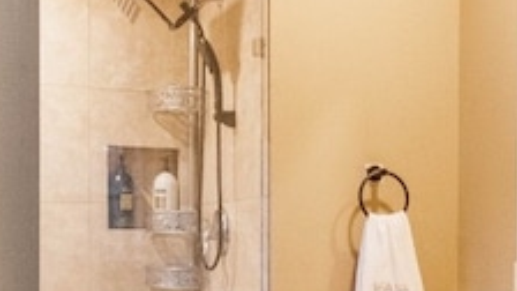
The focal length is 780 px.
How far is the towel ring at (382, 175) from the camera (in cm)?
236.3
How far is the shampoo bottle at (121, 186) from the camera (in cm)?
297.5
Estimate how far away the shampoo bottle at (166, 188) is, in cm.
297.9
